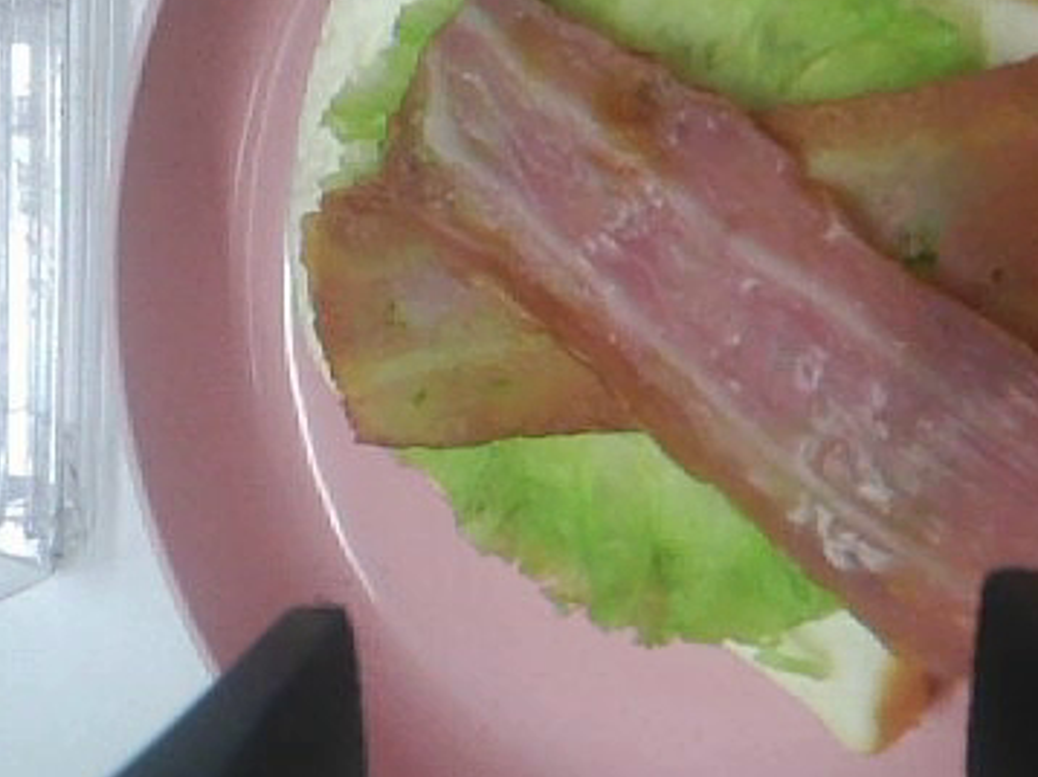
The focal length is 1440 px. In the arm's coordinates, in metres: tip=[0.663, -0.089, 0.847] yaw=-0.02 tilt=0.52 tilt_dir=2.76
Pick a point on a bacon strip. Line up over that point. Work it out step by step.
Bacon strip: pixel (891, 436)
Where the gripper would land: (905, 467)
Error right in the picture ≈ -0.003 m
Error up in the picture ≈ 0.004 m
Picture right, in the arm's axes = (cos(yaw), sin(yaw)) = (cos(-0.02), sin(-0.02)) = (1.000, -0.020)
Picture up, in the arm's axes = (-sin(yaw), cos(yaw)) = (0.020, 1.000)
Move = error right × picture right + error up × picture up = -0.003 × (1.000, -0.020) + 0.004 × (0.020, 1.000) = (-0.003, 0.004) m
Target = tip + move = (0.663, -0.089) + (-0.003, 0.004) = (0.660, -0.085) m
Length of the move = √((-0.003)² + 0.004²) = 0.005 m
Lined up before moving (within 0.02 m)? 0.005 < 0.02, so yes
